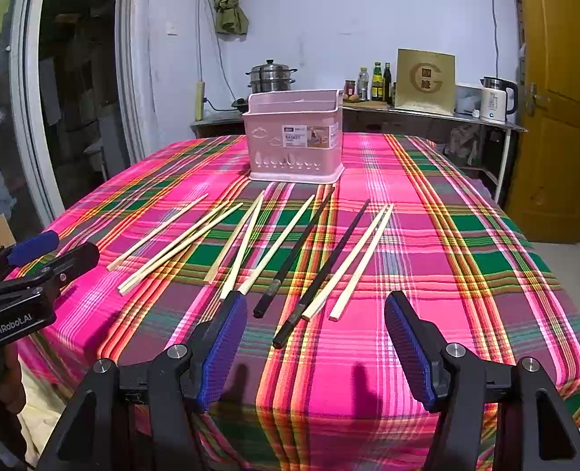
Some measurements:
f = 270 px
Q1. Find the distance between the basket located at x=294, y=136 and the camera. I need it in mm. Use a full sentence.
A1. The basket located at x=294, y=136 sits 376 millimetres from the camera.

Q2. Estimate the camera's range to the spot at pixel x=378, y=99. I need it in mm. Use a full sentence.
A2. Looking through the camera, the spot at pixel x=378, y=99 is about 1424 millimetres away.

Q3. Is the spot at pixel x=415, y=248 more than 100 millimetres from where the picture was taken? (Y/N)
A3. Y

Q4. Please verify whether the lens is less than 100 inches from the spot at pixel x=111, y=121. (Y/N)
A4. Y

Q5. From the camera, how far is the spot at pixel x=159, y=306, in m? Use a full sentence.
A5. The spot at pixel x=159, y=306 appears at a camera distance of 0.207 metres.

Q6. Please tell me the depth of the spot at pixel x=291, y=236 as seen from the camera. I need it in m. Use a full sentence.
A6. The spot at pixel x=291, y=236 appears at a camera distance of 0.283 metres.

